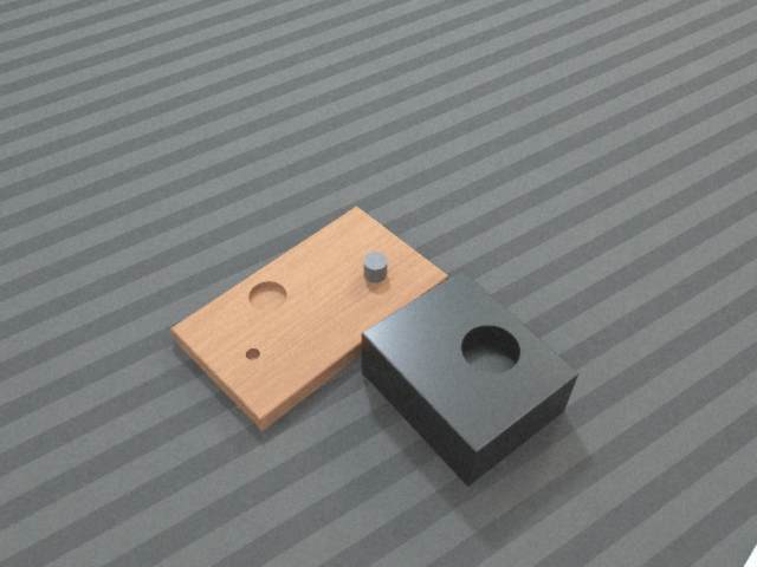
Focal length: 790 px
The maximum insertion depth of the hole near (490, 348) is 1 centimeter.
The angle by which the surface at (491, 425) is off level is 0°.
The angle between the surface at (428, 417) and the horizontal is 90°.
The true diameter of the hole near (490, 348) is 2 centimeters.
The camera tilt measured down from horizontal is 50°.
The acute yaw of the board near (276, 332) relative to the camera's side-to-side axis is 44°.
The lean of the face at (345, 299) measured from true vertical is 90°.
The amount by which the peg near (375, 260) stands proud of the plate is 1 centimeter.
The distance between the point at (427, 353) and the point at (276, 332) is 7 centimeters.
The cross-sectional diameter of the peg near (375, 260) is 1 centimeter.
